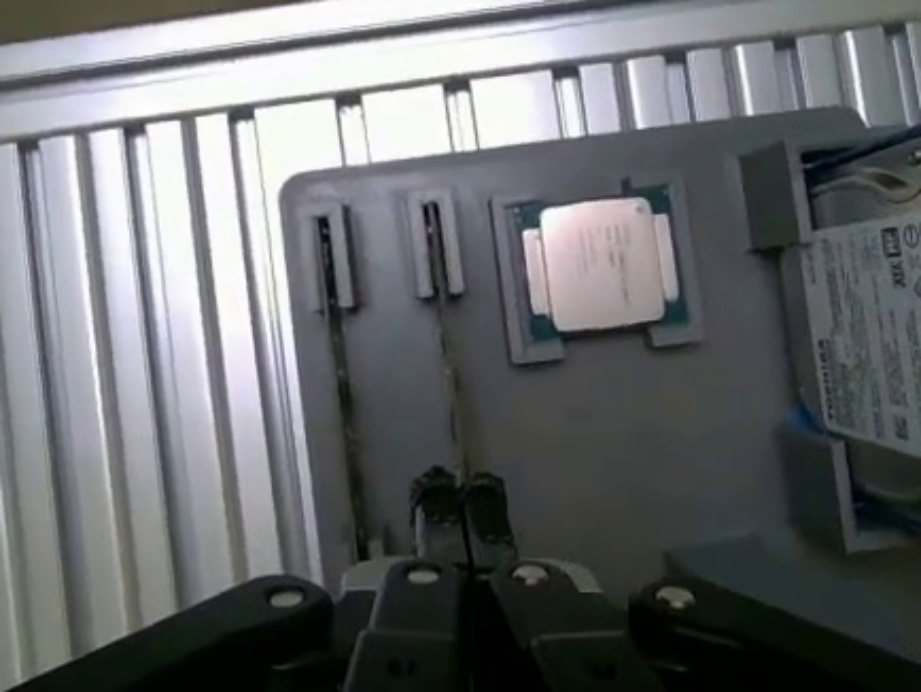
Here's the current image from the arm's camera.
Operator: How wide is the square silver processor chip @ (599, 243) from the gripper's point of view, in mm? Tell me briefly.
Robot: 38 mm, roughly.
